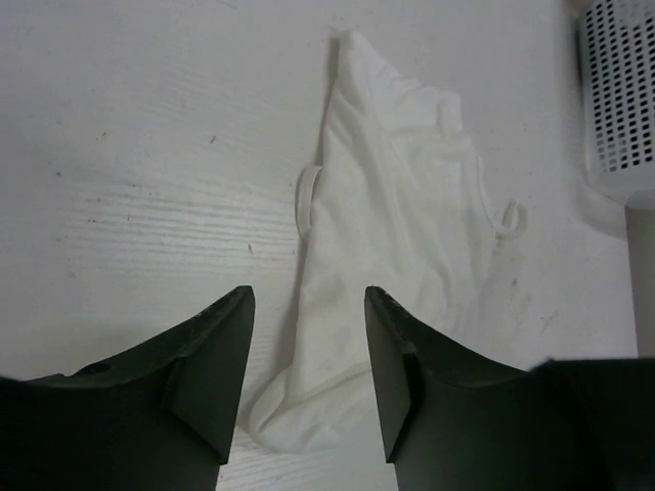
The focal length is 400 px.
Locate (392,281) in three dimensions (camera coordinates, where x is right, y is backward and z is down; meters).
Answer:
(0.054, -0.300, 0.023)

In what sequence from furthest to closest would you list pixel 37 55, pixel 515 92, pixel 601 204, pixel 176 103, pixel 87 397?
pixel 601 204, pixel 515 92, pixel 176 103, pixel 37 55, pixel 87 397

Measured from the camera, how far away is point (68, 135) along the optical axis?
181 millimetres

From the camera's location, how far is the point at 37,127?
0.572ft

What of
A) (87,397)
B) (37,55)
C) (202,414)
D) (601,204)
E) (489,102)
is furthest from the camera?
(601,204)

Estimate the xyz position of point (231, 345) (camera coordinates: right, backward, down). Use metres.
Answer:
(-0.025, -0.115, 0.027)

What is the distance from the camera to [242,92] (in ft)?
0.78

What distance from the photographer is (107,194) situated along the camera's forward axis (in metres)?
0.19

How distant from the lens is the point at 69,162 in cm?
18.0

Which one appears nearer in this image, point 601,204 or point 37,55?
point 37,55

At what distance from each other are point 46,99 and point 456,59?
0.35 metres

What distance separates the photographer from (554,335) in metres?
0.46

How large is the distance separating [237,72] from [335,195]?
9.8cm

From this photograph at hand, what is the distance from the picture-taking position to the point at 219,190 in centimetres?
22.3

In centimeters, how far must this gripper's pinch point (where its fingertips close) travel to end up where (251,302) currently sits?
2.1

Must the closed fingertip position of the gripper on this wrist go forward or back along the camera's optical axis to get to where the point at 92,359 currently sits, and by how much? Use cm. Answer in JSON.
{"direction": "forward", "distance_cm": 2.9}

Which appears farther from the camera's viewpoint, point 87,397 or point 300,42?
point 300,42

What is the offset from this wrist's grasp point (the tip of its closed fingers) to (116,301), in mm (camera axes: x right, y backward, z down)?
(-91, -37, 7)

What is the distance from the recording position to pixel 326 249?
265 millimetres

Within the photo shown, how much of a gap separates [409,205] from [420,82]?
4.48 inches

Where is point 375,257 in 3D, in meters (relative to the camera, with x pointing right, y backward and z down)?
(0.040, -0.291, 0.004)

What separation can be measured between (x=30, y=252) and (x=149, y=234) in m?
0.05

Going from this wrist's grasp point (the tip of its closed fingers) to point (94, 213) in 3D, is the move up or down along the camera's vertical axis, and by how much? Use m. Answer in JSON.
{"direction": "up", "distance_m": 0.034}

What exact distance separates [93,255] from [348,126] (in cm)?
18.8

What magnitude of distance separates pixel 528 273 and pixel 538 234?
5.5 cm

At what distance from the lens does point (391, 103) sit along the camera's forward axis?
0.32 m

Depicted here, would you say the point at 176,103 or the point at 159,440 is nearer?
the point at 159,440
